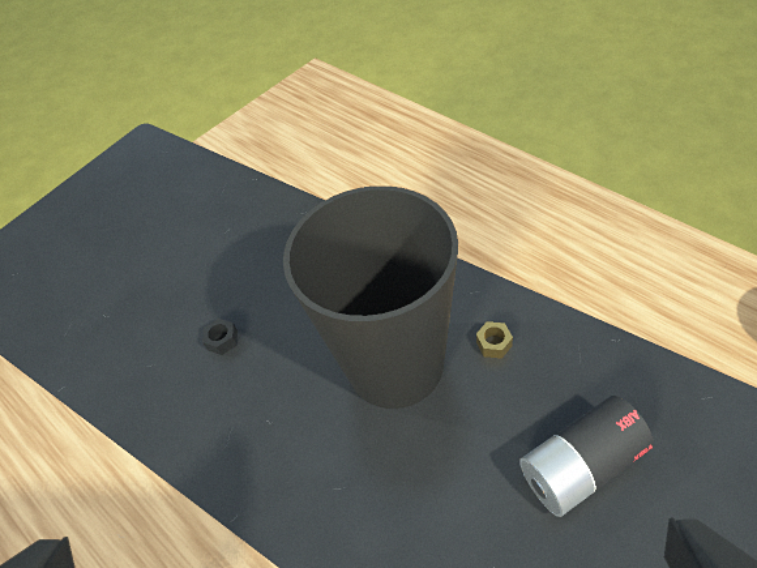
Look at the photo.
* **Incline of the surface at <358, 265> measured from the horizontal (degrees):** 83°
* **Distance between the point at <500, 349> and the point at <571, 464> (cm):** 8.7 cm
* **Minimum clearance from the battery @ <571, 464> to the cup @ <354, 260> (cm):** 6.5 cm
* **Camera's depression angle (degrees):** 52°
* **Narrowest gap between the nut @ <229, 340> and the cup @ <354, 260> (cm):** 7.4 cm
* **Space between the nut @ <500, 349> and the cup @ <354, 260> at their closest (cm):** 2.1 cm
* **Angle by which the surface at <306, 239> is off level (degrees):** 83°
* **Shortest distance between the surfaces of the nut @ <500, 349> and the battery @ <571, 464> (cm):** 6.1 cm
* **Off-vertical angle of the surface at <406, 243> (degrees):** 7°
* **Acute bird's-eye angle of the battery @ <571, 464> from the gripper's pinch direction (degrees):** 31°
